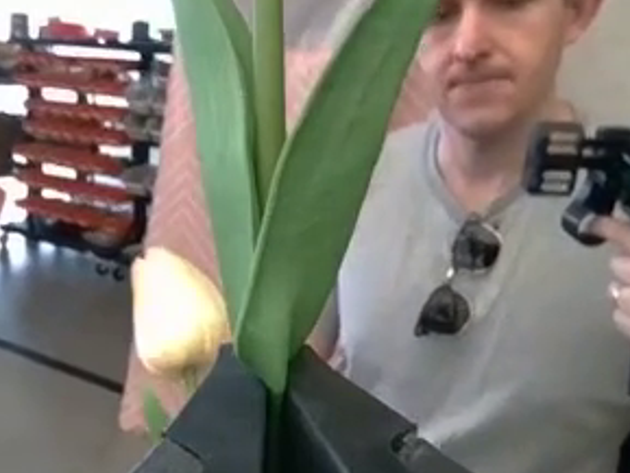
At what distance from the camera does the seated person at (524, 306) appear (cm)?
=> about 68.9 centimeters
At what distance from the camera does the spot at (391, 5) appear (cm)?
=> about 9.7 centimeters
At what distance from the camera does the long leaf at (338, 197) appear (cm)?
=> about 10.0 centimeters
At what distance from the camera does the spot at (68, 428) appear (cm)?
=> about 218.3 centimeters
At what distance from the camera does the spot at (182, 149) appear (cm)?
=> about 210.0 centimeters
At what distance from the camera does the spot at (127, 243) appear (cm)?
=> about 352.9 centimeters
